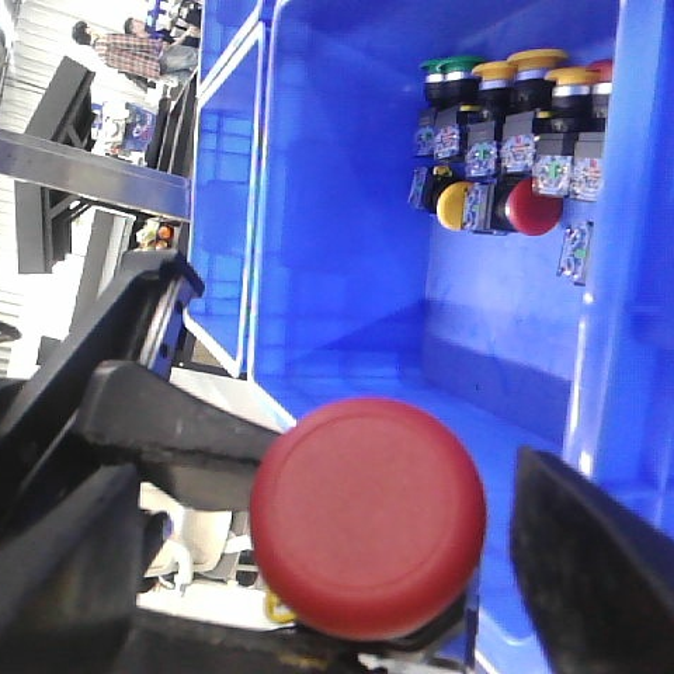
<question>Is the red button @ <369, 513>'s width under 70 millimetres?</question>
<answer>Yes</answer>
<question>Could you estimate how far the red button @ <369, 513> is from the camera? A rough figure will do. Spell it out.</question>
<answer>Ninety millimetres</answer>
